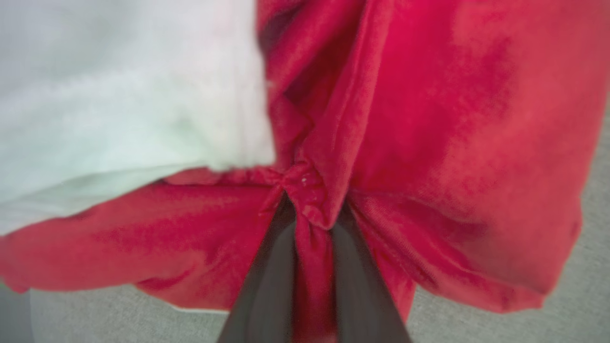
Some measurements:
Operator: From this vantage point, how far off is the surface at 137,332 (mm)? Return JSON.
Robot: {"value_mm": 115}
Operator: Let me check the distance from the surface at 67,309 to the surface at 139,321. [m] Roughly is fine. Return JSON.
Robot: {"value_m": 0.05}
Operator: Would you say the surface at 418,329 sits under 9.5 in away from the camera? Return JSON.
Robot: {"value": true}
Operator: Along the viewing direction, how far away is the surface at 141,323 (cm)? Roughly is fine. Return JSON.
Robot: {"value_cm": 11}
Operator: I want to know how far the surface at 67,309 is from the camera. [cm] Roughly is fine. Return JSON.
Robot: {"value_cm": 12}
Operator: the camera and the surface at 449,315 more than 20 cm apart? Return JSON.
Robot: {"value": false}
